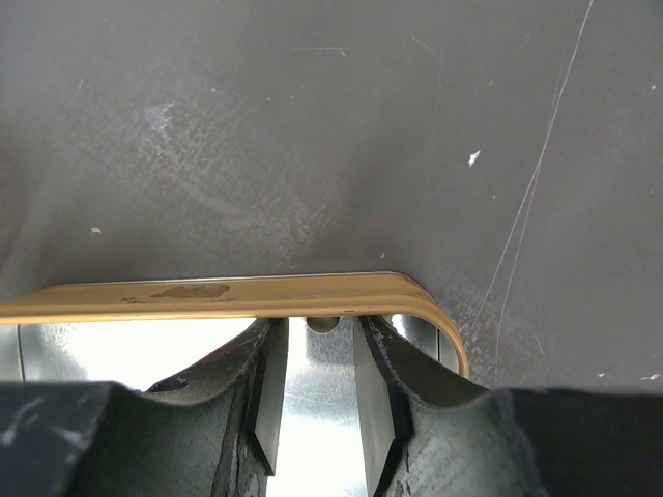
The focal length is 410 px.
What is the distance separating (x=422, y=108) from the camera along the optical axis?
0.157 meters

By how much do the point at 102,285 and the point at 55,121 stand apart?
2.84 inches

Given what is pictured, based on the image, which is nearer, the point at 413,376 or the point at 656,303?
the point at 413,376

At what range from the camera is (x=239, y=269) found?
0.556ft

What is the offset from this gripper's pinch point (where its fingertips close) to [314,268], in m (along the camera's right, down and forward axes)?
(-0.003, -0.013, 0.018)

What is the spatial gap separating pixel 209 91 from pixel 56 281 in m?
0.107

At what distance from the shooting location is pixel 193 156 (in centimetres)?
16.7

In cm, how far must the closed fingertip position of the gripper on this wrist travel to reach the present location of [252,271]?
3.7

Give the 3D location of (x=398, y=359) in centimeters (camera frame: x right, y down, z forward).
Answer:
(1.5, 2.4, 8.9)

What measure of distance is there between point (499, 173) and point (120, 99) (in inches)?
6.16

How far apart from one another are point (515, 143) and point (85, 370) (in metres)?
0.203

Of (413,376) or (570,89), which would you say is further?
(570,89)

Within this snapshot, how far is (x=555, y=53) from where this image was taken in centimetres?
15.0

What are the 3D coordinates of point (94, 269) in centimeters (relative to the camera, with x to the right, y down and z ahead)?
(-10.3, 0.8, 17.5)

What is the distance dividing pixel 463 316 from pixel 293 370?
0.073 meters

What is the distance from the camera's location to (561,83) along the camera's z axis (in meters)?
0.151

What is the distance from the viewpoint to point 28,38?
167mm

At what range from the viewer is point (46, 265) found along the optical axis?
0.580 ft

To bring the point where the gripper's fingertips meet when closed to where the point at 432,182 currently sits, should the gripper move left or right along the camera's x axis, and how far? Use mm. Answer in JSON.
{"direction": "right", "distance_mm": 43}

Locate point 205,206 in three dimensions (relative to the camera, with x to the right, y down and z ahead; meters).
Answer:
(-0.052, -0.019, 0.168)

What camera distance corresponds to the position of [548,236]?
15.8 cm

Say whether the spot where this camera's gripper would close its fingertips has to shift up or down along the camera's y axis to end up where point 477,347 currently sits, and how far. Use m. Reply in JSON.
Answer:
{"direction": "down", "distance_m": 0.019}

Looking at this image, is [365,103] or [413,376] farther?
[365,103]

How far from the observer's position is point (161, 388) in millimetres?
70
